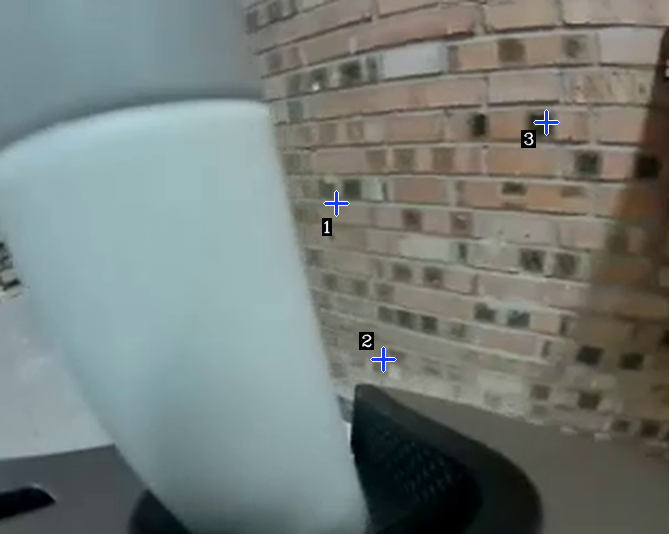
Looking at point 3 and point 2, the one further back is point 2.
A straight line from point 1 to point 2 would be 16.6 in long.
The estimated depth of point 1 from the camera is 28.0 in.
